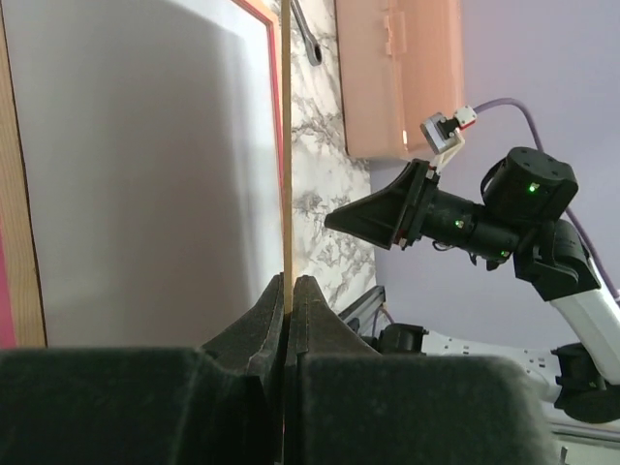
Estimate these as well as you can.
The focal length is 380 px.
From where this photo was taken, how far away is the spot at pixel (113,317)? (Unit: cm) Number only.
27.8
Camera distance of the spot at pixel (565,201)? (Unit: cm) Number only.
37.4
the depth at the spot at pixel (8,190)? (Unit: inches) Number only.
8.6
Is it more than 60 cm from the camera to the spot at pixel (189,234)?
no
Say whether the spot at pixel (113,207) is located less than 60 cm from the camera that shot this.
yes
